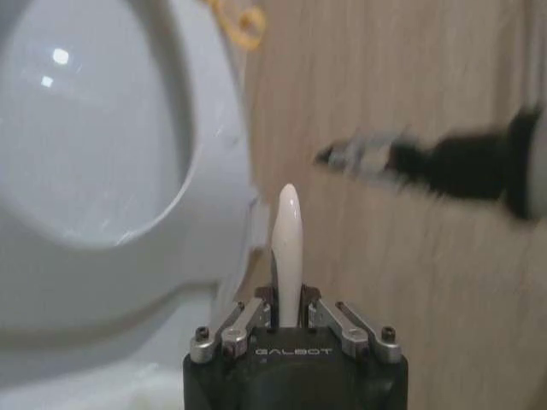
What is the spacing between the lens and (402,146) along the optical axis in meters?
0.27

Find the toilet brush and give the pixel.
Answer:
(287, 248)
